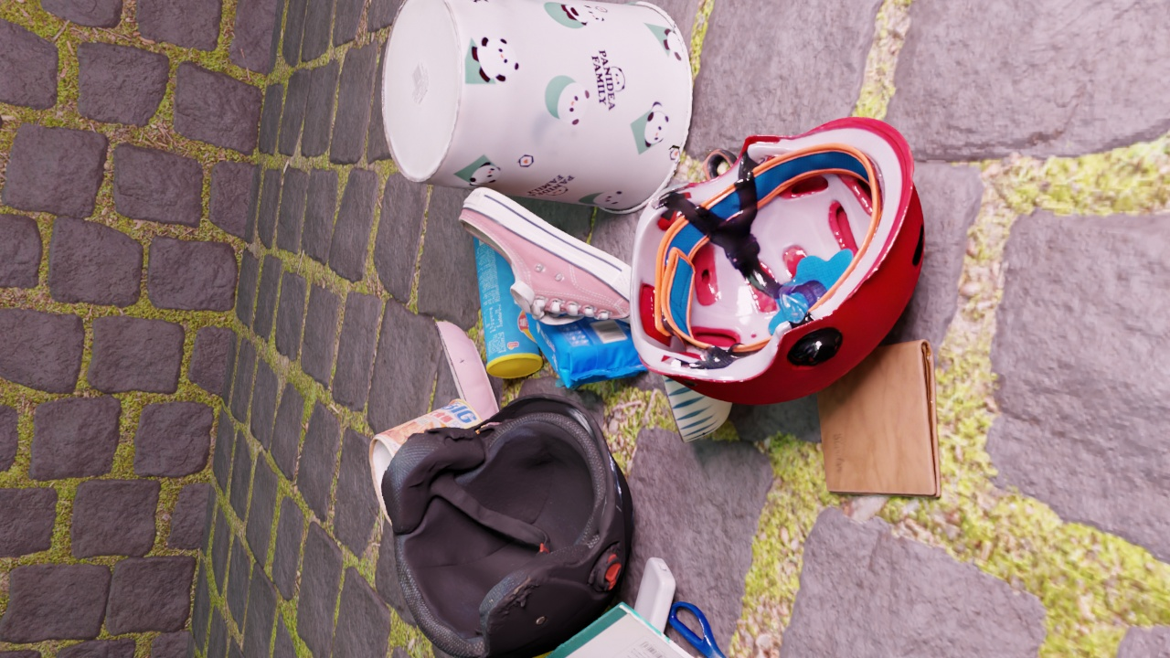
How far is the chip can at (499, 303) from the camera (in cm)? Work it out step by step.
Opposite edges: (489, 246), (503, 378)
Physical size across the line of sight ≈ 17.4 cm
Size in pixels = √((503 - 489)² + (378 - 246)²) = 133 px
Focal length ≈ 840 px
Distance = focal length × physical size / size in pixels = 840 × 17.4 / 133 = 109.9 cm
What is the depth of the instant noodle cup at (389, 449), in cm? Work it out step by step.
Opposite edges: (472, 407), (380, 510)
Physical size across the line of sight ≈ 16.3 cm
Size in pixels = √((472 - 380)² + (510 - 407)²) = 138 px
Distance = focal length × physical size / size in pixels = 840 × 16.3 / 138 = 99.2 cm
